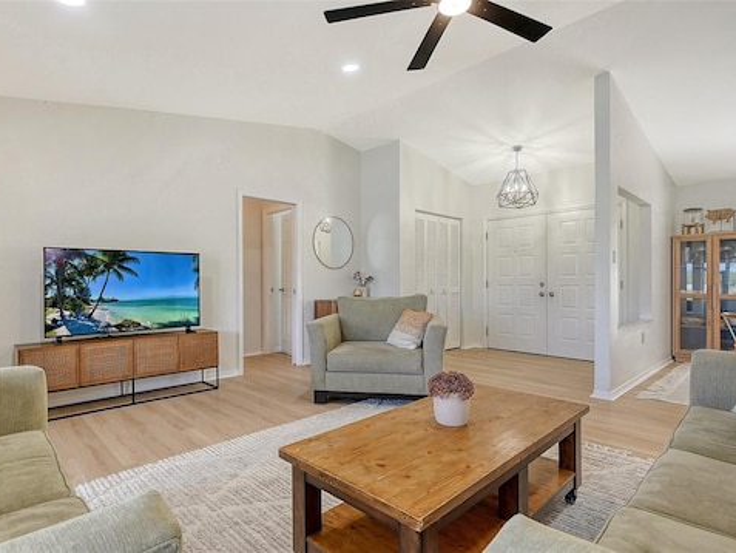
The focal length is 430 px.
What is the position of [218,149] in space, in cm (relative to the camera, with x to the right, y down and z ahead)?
(-150, -127, 425)

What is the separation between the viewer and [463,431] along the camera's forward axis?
175cm

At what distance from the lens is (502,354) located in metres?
5.84

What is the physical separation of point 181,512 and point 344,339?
2.26 meters

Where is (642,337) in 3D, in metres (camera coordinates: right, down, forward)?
(2.81, 0.63, 4.52)

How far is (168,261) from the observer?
375 cm

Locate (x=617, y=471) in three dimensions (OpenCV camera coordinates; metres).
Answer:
(1.30, 1.02, 2.30)

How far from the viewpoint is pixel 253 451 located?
251cm

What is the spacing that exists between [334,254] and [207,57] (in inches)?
109

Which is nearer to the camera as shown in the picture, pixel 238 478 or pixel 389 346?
pixel 238 478

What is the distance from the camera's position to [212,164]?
422cm

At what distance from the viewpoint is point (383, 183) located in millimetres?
5334

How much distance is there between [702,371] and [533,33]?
1.89 metres

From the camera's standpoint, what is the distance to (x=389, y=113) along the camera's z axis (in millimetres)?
4530

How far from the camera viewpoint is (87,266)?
130 inches

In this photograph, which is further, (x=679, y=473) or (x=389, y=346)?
(x=389, y=346)

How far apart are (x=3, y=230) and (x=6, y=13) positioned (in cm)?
162

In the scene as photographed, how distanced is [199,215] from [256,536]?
318 cm

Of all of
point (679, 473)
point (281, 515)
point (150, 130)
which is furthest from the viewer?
point (150, 130)

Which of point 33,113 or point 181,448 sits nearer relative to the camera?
point 181,448

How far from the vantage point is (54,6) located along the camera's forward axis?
7.34 ft

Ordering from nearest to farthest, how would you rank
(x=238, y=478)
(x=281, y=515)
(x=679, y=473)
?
(x=679, y=473), (x=281, y=515), (x=238, y=478)

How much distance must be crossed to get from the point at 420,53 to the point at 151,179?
8.66ft
